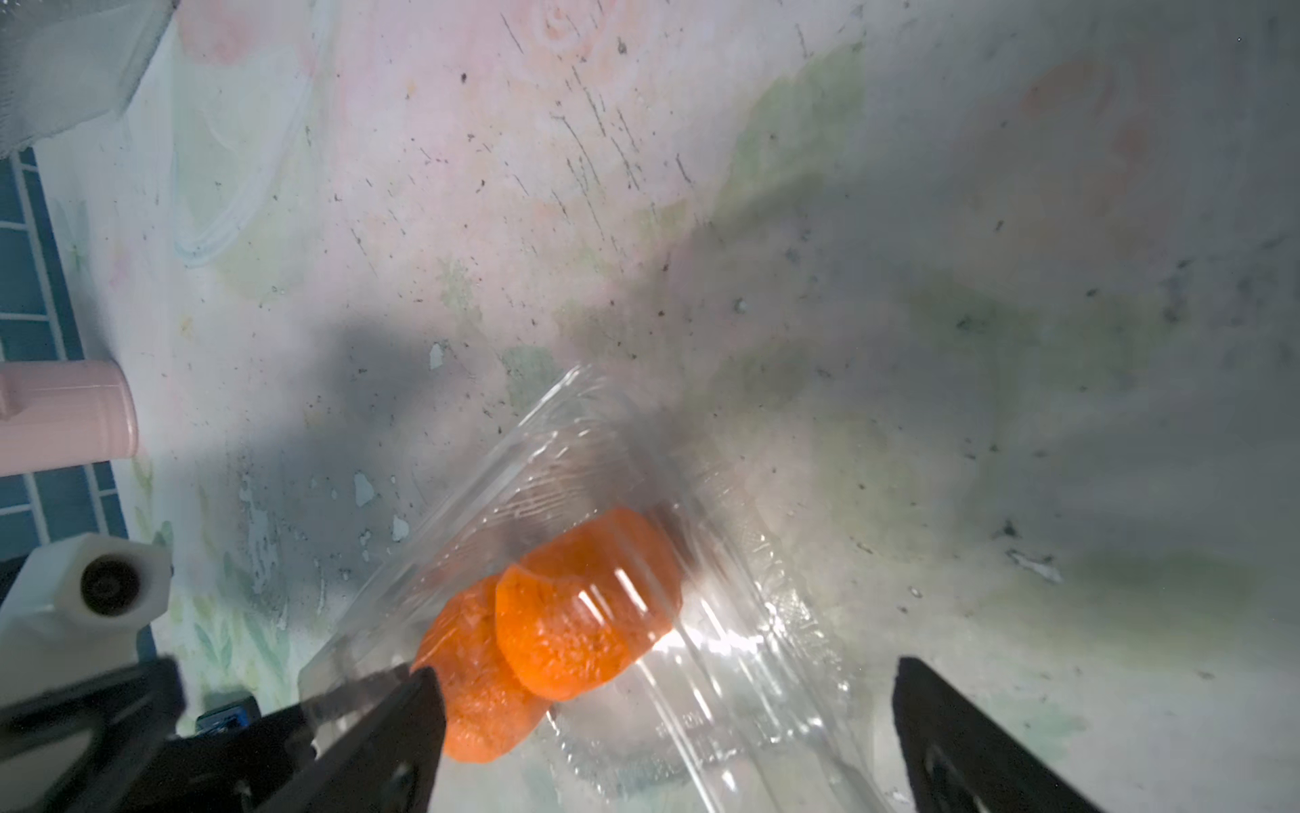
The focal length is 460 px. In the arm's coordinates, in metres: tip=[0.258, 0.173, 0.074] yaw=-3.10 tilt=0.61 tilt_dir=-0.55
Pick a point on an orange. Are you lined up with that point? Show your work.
Orange: pixel (589, 597)
Spot straight below the gripper: (753, 560)
Offset right in the image ≈ -0.039 m
Offset up in the image ≈ -0.006 m
Image right, in the arm's axes = (cos(yaw), sin(yaw)) = (cos(-3.10), sin(-3.10)) = (-0.999, -0.042)
Image up, in the arm's axes = (-sin(yaw), cos(yaw)) = (0.042, -0.999)
Move = offset right · image right + offset up · image up = -0.039 · (-0.999, -0.042) + (-0.006) · (0.042, -0.999) = (0.039, 0.008) m
Goal = tip + move = (0.258, 0.173) + (0.039, 0.008) = (0.297, 0.181) m
Distance to move = √(0.039² + 0.008²) = 0.040 m
Lined up (within 0.02 m)? 0.040 ≥ 0.02, so no
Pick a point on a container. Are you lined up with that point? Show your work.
Container: pixel (720, 726)
Spot straight below the gripper: (753, 560)
Offset right in the image ≈ -0.009 m
Offset up in the image ≈ -0.060 m
Image right, in the arm's axes = (cos(yaw), sin(yaw)) = (cos(-3.10), sin(-3.10)) = (-0.999, -0.042)
Image up, in the arm's axes = (-sin(yaw), cos(yaw)) = (0.042, -0.999)
Move = offset right · image right + offset up · image up = -0.009 · (-0.999, -0.042) + (-0.060) · (0.042, -0.999) = (0.006, 0.060) m
Goal = tip + move = (0.258, 0.173) + (0.006, 0.060) = (0.264, 0.233) m
Distance to move = √(0.006² + 0.060²) = 0.060 m
Lined up (within 0.02 m)? 0.060 ≥ 0.02, so no
